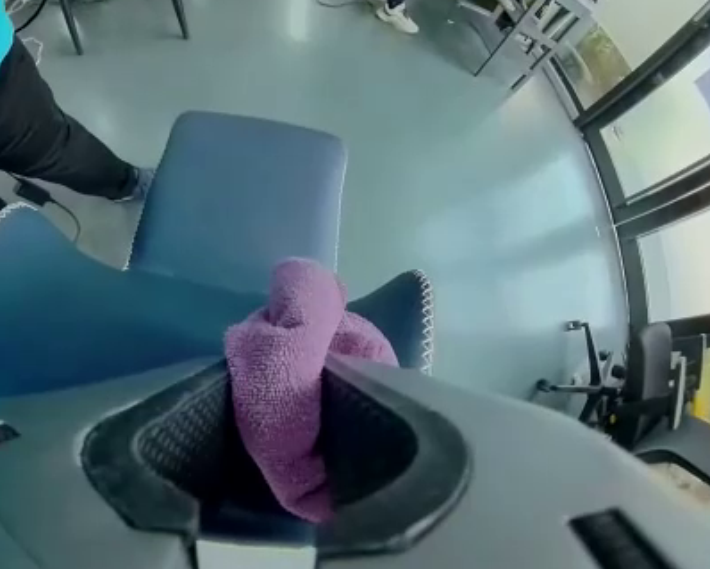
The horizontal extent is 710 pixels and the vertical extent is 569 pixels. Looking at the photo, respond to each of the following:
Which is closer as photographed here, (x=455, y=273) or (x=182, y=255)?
(x=182, y=255)

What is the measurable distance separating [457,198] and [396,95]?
59.9 centimetres

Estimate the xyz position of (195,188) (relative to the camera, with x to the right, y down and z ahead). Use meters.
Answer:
(-0.289, -0.171, 0.413)

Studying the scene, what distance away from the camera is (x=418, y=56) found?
1.285 meters

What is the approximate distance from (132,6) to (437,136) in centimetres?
197.3

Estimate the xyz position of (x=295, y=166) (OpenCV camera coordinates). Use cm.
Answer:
(-11.1, -23.0, 48.7)

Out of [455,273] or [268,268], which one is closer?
[268,268]

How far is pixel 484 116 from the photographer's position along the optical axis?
1382 mm

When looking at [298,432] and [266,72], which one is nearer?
[298,432]

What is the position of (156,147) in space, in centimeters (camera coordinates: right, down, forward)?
(-75.6, -51.6, 76.2)

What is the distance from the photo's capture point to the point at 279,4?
1.016 m

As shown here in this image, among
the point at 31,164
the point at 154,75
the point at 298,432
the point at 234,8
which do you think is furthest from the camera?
the point at 234,8

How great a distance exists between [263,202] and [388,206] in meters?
0.723

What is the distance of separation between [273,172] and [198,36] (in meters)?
1.233

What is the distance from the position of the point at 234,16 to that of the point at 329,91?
76.3cm

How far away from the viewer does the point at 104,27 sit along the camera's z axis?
24.71 inches

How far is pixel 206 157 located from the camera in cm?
42.4

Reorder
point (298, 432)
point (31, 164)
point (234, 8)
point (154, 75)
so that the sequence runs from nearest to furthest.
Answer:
1. point (298, 432)
2. point (31, 164)
3. point (154, 75)
4. point (234, 8)

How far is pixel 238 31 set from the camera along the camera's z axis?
3.009ft

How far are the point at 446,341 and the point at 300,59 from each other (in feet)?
4.758

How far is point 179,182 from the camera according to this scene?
40.2 cm

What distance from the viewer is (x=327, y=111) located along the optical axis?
3.407ft

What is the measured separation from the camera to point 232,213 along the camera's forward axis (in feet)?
1.427
